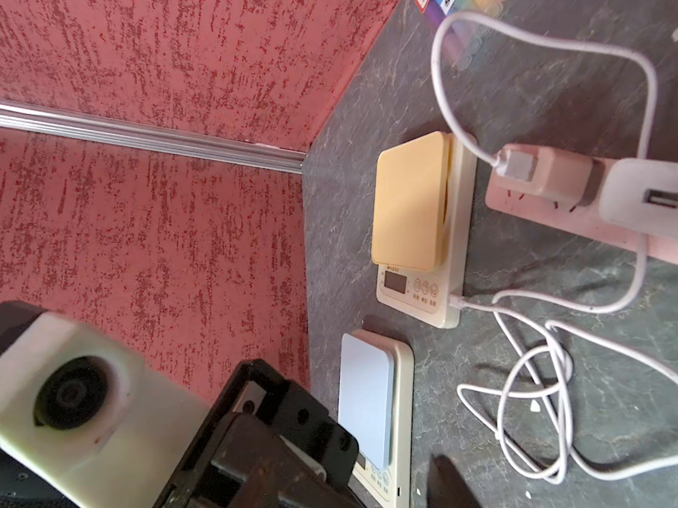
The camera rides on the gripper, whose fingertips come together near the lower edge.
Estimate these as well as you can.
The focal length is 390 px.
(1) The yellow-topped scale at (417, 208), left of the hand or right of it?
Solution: Right, judging by the image.
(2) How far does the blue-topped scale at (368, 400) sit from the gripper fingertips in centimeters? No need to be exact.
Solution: 39 centimeters, roughly.
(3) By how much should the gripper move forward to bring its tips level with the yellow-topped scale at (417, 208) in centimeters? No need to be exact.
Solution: It's 31 centimeters.
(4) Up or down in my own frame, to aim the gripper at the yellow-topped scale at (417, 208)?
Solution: Move the gripper down.
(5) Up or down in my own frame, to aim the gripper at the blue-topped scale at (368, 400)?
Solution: Move the gripper down.
